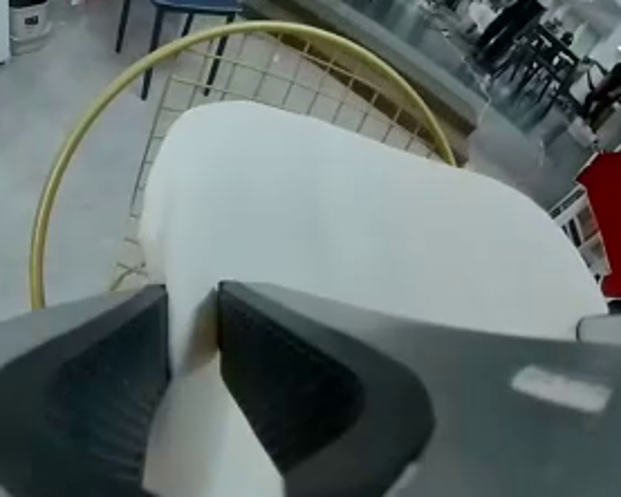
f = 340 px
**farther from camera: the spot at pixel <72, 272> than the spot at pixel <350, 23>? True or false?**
False

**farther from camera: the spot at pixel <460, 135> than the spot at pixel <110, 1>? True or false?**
True

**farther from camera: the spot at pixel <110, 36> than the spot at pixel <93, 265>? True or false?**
True

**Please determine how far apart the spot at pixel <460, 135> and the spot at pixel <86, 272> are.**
91.4 inches

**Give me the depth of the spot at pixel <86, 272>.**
28.9 inches

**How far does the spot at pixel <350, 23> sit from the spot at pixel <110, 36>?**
70.1 inches

